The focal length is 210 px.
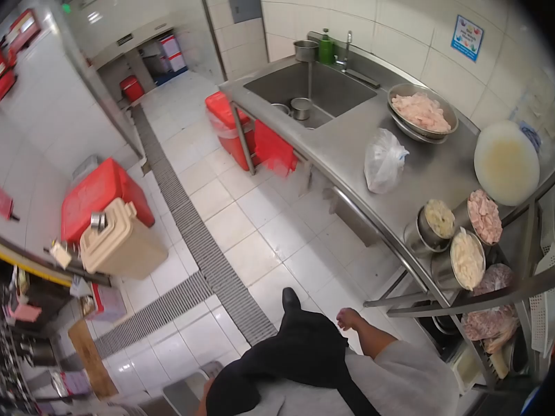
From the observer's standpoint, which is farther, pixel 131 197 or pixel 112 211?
pixel 131 197

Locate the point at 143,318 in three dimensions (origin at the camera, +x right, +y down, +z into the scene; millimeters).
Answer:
(-970, 809, 1177)

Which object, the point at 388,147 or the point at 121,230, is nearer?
the point at 388,147

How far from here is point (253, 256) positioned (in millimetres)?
1385

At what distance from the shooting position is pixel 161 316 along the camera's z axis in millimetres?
1191

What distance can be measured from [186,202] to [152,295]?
0.786 meters

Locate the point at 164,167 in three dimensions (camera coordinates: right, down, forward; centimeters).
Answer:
(-106.4, -38.7, 179.0)

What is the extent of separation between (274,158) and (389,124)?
0.555 meters

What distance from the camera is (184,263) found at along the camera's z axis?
1377mm

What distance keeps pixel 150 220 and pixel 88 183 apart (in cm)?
60.8

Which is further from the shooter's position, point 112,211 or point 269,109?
point 112,211

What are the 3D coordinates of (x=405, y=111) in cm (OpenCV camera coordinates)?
(50.4, -37.5, 65.9)

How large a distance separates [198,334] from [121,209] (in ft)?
3.035

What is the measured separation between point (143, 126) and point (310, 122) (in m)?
2.046

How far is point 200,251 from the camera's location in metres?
1.428

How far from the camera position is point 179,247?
143.8cm

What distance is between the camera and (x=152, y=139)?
1.952 m

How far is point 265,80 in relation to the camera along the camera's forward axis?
4.951 ft

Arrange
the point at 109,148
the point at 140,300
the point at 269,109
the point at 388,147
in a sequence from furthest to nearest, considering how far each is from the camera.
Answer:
1. the point at 109,148
2. the point at 140,300
3. the point at 269,109
4. the point at 388,147

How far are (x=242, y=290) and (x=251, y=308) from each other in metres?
0.134

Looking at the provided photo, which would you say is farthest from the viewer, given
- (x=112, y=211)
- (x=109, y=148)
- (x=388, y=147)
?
(x=109, y=148)

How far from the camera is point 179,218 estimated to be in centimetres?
153.5

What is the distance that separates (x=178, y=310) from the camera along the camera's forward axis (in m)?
1.233
